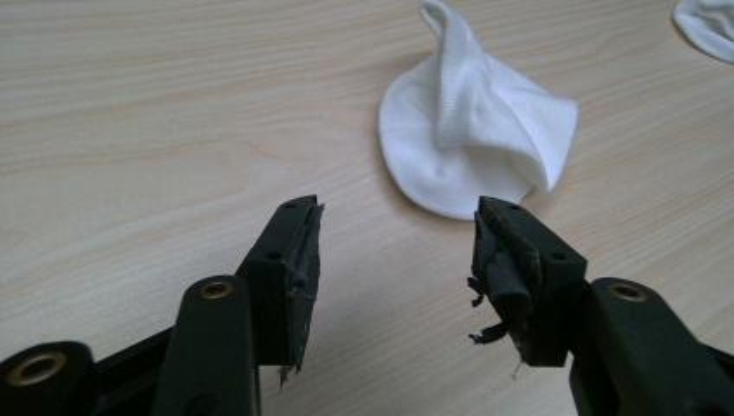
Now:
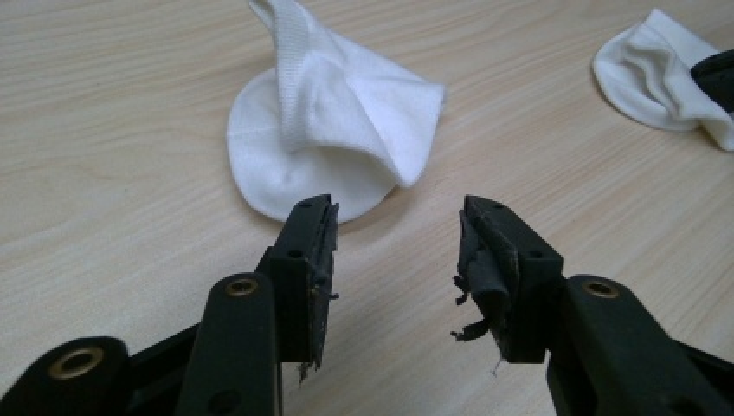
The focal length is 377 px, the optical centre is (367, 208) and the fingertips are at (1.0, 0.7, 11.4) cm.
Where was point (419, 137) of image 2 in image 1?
[556, 147]
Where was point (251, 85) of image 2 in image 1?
[398, 85]
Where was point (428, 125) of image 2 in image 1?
[565, 137]
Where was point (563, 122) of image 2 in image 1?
[675, 147]
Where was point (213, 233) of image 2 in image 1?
[368, 215]
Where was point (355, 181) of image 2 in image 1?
[496, 181]
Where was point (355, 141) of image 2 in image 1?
[517, 143]
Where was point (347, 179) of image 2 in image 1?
[488, 179]
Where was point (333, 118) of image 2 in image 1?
[496, 121]
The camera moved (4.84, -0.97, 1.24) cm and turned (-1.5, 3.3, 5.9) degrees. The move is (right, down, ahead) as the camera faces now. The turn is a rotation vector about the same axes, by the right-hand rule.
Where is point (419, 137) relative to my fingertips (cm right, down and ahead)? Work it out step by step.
Match in image 1: (556, 147)
Lens distortion: small
With the camera's turn undone = (556, 147) rotated by (1.5, -3.3, -5.9) degrees = (523, 121)
Disparity in x = 523 − 419 = 104 px
Pixels from centre = 523 − 367 = 156 px
Depth = (focal length × move right − pixels from centre × move ahead) ÷ disparity = (377 × 4.84 − 156 × 1.24) ÷ 104 = (1824.68 − 193.44) ÷ 104 = 1631.24 ÷ 104 = 15.7 cm
Right of the camera = (x − centre x) × depth ÷ focal length = (419 − 367) × 15.7 ÷ 377 = 2.2 cm
Down from the camera = (y − centre y) × depth ÷ focal length = (137 − 208) × 15.7 ÷ 377 = -3.0 cm
Offset = (right, down, depth) − fingertips = (2.2, -3.0, 15.7) − (1.0, 0.7, 11.4) = (1.2, -3.7, 4.3) cm
If I closed now, would that point be between the fingertips? no
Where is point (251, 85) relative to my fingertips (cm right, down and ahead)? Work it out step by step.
Match in image 1: (398, 85)
Lens distortion: small
With the camera's turn undone = (398, 85) rotated by (1.5, -3.3, -5.9) degrees = (363, 73)
Disparity in x = 363 − 251 = 112 px
Pixels from centre = 363 − 367 = -4 px
Depth = (focal length × move right − pixels from centre × move ahead) ÷ disparity = (377 × 4.84 − (-4) × 1.24) ÷ 112 = (1824.68 − (-4.96)) ÷ 112 = 1829.64 ÷ 112 = 16.3 cm
Right of the camera = (x − centre x) × depth ÷ focal length = (251 − 367) × 16.3 ÷ 377 = -5.0 cm
Down from the camera = (y − centre y) × depth ÷ focal length = (85 − 208) × 16.3 ÷ 377 = -5.3 cm
Offset = (right, down, depth) − fingertips = (-5.0, -5.3, 16.3) − (1.0, 0.7, 11.4) = (-6.0, -6.0, 4.9) cm
If I closed now, would that point be between the fingertips? no
